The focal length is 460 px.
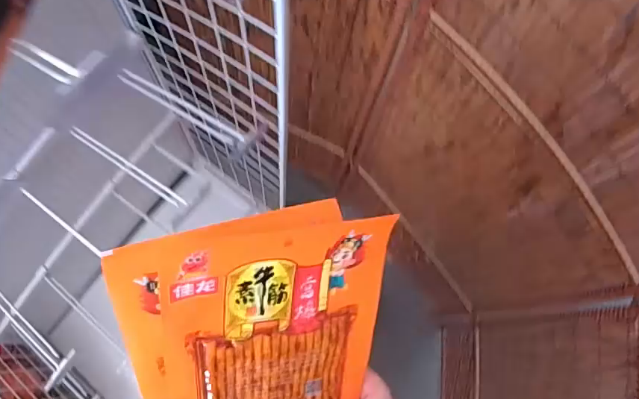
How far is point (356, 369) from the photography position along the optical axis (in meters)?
0.377

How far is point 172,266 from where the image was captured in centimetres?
27.1

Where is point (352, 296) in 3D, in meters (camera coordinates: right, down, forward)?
(0.027, 0.074, 0.353)

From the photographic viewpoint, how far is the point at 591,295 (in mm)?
638

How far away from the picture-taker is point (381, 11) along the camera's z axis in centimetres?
67.2

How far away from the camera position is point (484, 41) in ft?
1.842

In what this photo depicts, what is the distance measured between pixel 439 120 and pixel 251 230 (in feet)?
1.849

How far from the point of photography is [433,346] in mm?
1560

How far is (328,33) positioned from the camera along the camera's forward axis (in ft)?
2.576

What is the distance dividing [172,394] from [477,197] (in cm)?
68.5

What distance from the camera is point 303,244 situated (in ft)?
1.015

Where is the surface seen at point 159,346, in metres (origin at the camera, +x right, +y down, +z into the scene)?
(-0.108, 0.100, 0.286)

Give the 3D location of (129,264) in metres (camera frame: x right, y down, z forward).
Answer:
(-0.121, 0.040, 0.274)

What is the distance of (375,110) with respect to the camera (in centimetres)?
94.1
